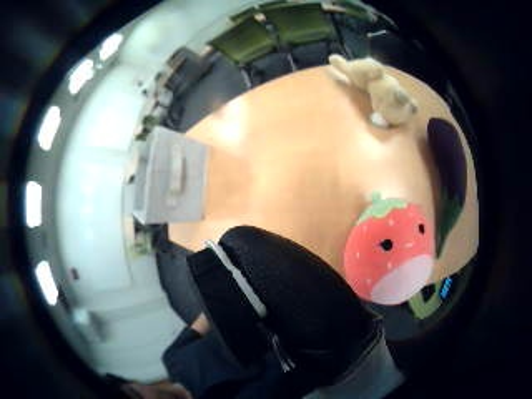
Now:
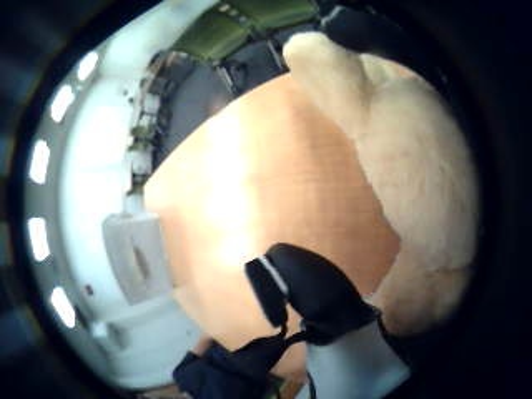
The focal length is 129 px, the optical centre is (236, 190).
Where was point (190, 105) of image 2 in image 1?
[205, 102]
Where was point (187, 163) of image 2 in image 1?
[257, 93]
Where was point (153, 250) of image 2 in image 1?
[197, 169]
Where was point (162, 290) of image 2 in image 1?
[193, 216]
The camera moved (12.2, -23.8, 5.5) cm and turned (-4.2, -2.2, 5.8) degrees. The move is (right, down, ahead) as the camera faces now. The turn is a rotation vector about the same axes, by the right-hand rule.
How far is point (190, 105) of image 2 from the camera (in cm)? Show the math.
In image 1: (205, 102)
Lens distortion: too large to triangulate
Depth by eye ≈ 181.8 cm
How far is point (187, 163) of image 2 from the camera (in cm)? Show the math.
In image 1: (257, 93)
Lens distortion: too large to triangulate
Depth by eye ≈ 21.0 cm
